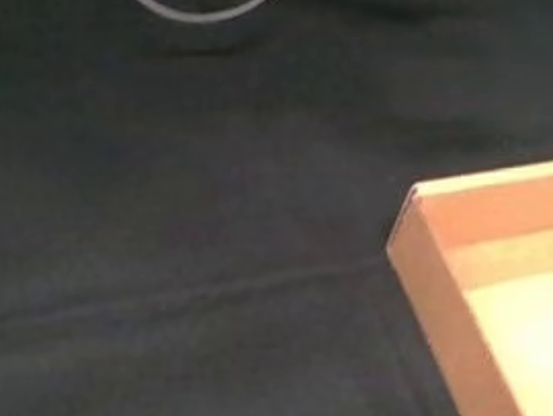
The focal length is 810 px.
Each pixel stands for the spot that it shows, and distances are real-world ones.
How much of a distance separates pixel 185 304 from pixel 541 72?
0.229 metres

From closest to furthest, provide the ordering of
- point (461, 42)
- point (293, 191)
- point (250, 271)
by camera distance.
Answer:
point (250, 271)
point (293, 191)
point (461, 42)

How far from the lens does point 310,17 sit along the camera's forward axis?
411 millimetres

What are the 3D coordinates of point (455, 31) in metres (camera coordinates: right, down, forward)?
(0.091, -0.089, 0.424)

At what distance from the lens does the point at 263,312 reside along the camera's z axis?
0.302 m

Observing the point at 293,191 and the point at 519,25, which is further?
the point at 519,25

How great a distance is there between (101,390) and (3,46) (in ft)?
0.574

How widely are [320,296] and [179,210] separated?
0.066 metres

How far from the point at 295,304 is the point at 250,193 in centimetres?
5.5

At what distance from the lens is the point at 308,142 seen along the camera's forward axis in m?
0.359

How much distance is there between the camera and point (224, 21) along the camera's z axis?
39.8cm

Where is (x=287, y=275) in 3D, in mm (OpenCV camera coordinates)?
(4, 27, 313)

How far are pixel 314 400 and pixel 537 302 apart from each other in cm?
10.5

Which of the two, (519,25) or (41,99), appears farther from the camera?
(519,25)

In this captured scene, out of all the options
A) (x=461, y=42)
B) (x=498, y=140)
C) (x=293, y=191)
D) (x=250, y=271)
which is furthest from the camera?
(x=461, y=42)

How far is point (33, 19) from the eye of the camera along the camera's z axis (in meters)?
0.376

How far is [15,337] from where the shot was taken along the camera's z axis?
10.90 inches

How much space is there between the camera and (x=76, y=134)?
33.9 cm

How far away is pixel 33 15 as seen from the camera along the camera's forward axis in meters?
0.377

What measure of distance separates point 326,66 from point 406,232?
113mm

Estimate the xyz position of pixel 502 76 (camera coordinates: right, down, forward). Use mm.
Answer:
(111, -64, 409)

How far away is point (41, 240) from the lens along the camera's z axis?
304 millimetres
